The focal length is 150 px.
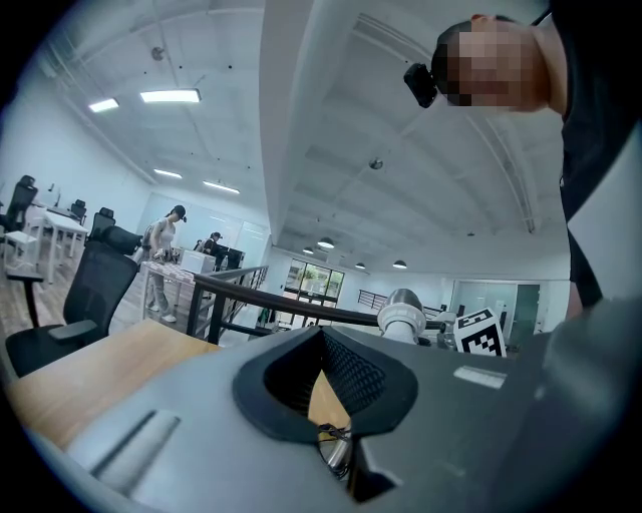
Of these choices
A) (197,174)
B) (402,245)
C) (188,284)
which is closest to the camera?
(188,284)

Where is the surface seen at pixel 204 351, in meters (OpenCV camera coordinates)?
(-0.505, 0.422, 0.492)

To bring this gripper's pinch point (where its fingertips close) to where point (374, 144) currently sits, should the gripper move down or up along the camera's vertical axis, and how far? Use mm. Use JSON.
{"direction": "up", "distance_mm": 2050}

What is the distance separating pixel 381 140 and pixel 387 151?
288mm

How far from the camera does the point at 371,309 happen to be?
22.602ft

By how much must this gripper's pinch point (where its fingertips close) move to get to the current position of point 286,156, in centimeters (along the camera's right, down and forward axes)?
(-35.6, -104.1, 124.8)

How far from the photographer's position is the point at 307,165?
3.384 metres

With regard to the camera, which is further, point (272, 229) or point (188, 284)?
point (272, 229)

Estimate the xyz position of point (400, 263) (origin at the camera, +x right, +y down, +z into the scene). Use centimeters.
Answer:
(302.3, 33.5, 534.4)

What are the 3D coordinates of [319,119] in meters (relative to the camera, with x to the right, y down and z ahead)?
(-0.023, -2.259, 2.043)

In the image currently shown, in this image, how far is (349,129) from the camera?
7.073 ft

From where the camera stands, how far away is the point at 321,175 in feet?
11.999

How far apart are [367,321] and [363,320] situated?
3.9 cm

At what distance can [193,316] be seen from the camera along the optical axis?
700 millimetres

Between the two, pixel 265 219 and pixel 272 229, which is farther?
pixel 265 219

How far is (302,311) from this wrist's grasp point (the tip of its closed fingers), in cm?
85.7

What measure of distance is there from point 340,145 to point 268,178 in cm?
180.2

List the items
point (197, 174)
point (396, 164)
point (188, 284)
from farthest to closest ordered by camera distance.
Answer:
point (197, 174)
point (396, 164)
point (188, 284)

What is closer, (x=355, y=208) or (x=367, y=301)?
(x=355, y=208)

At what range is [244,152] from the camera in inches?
126.71

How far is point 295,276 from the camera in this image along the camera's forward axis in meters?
7.448

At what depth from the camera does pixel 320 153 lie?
291.5 centimetres

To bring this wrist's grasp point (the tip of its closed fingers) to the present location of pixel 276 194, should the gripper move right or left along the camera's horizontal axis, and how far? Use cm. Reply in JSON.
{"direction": "left", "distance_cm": 65.7}

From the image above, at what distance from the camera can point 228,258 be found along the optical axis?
3227 mm

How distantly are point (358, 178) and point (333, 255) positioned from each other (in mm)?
4634

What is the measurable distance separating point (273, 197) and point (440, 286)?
255.66 inches

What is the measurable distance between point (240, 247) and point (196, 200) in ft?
7.939
